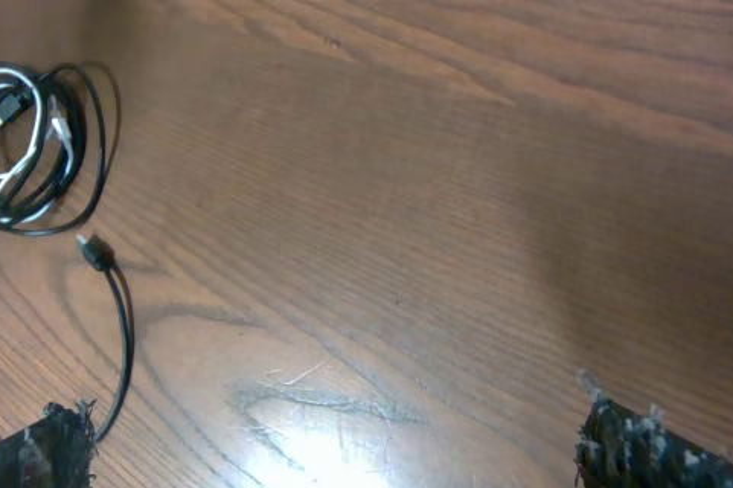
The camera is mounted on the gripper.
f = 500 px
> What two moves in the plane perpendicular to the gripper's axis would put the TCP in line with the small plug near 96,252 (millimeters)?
It's 171 millimeters to the left and 68 millimeters down.
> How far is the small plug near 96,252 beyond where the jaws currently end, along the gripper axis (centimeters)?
26.6 centimeters.
